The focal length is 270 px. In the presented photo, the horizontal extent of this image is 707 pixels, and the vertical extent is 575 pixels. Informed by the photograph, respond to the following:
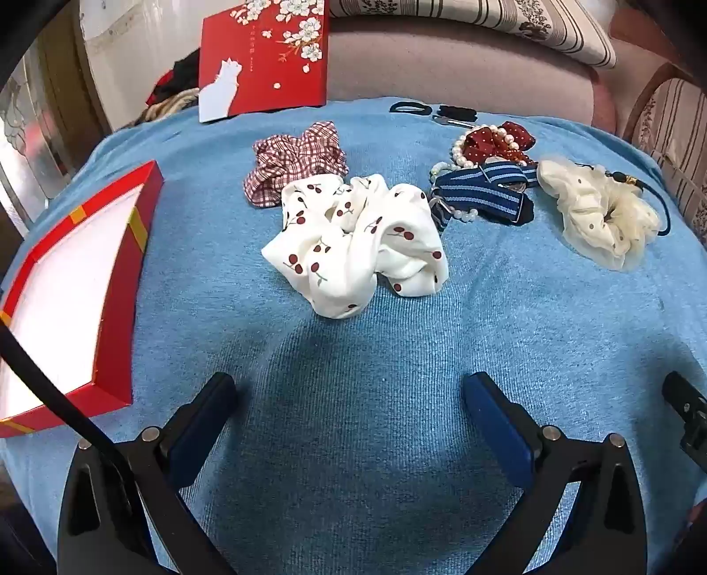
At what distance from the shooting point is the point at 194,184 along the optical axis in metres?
0.214

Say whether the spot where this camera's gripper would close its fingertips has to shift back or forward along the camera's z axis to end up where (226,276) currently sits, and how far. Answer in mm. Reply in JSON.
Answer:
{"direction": "forward", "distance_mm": 20}

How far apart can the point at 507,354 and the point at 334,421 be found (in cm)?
9.1

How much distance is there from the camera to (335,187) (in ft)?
0.464

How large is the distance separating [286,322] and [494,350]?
0.106 m

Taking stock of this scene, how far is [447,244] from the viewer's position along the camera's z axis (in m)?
0.163

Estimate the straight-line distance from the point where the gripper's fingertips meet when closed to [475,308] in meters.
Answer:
0.073

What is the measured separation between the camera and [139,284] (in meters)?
0.149

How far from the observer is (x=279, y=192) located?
17.4 cm

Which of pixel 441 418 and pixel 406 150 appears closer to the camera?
pixel 441 418

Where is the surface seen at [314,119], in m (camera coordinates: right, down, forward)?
(-0.047, -0.225, 0.290)

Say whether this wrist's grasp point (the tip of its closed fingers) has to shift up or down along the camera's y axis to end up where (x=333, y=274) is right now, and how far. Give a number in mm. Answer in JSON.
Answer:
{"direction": "up", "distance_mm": 44}

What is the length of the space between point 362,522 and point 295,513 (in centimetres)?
2.7

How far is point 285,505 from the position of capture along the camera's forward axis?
0.083 meters

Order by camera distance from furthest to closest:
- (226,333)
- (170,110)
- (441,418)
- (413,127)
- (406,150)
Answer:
(170,110), (413,127), (406,150), (226,333), (441,418)

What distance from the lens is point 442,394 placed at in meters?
0.111

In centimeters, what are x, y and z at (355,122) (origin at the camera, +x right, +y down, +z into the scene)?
(0.4, -20.9, 27.8)

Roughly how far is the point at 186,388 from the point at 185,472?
5.9cm

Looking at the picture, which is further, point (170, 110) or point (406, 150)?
point (170, 110)

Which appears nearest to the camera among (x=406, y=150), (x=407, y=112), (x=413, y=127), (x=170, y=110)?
(x=406, y=150)

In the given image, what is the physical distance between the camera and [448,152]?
23.3 cm

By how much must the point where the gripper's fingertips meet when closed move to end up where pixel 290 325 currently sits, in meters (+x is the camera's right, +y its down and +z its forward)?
(-0.030, -0.021, 0.001)

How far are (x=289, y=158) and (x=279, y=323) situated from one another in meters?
0.123

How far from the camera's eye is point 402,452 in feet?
0.318

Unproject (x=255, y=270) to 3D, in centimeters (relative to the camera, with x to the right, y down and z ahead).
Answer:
(-5.7, -1.5, 15.2)

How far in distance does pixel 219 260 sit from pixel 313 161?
0.307 feet

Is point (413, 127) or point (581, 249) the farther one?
point (413, 127)
